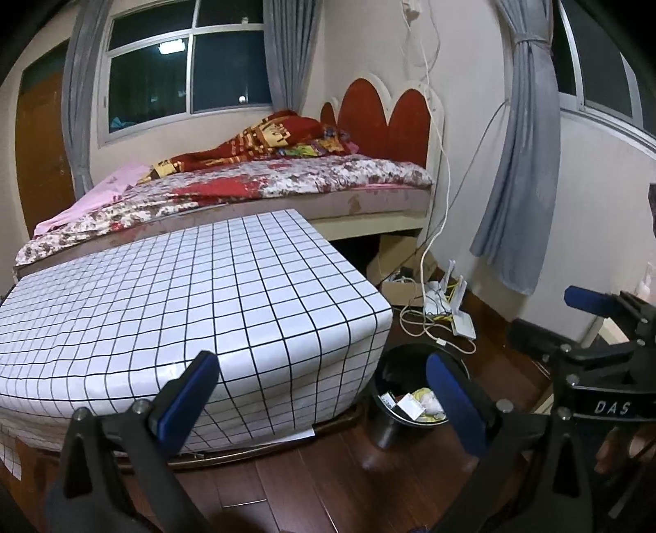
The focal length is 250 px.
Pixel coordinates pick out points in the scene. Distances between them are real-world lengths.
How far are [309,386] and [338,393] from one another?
8.2 centimetres

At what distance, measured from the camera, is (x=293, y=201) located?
0.821m

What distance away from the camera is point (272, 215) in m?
0.723

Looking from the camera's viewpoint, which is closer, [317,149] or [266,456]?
[266,456]

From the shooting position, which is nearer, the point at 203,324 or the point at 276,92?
the point at 203,324

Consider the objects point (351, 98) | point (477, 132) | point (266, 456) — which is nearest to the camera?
point (266, 456)

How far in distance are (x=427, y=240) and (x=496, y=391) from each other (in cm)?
80.9

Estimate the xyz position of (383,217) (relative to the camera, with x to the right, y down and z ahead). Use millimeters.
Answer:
(266, -263, 1022)

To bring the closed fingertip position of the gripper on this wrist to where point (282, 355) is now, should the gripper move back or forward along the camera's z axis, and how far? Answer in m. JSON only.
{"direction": "forward", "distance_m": 0.179}

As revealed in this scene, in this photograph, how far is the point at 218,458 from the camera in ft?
1.427

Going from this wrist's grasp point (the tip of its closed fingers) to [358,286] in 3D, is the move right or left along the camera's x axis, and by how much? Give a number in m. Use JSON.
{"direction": "right", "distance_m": 0.063}

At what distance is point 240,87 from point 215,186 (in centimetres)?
165.8

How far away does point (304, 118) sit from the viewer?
4.960 feet

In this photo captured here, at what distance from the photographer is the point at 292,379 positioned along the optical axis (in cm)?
33.7

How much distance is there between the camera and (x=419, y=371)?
1.954ft

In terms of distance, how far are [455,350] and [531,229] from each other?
0.513 m

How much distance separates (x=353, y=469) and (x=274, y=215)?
2.404ft

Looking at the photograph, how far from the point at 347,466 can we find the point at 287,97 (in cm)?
239.7

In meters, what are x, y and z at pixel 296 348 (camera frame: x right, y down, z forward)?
(-0.031, 0.089, 0.316)

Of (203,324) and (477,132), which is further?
(477,132)

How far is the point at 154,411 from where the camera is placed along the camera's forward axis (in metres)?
0.062

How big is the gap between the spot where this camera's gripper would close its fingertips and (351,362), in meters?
0.281

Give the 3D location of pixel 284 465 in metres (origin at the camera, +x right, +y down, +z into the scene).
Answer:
(-0.090, 0.467, 0.499)

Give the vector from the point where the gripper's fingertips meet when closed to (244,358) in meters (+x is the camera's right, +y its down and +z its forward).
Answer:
(-0.095, 0.064, 0.164)

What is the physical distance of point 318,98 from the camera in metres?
1.851

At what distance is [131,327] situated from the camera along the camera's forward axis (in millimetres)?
319

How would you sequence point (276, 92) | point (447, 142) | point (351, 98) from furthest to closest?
1. point (276, 92)
2. point (351, 98)
3. point (447, 142)
